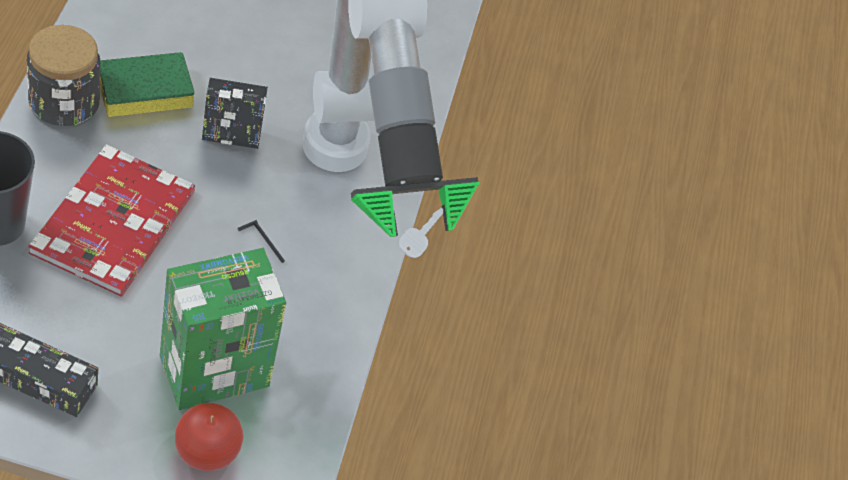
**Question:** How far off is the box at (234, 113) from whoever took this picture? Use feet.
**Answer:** 6

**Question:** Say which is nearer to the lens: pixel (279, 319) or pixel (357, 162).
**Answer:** pixel (279, 319)

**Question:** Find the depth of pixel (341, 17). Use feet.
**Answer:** 5

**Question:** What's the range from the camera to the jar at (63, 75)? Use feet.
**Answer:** 6

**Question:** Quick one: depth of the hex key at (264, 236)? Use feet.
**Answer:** 6

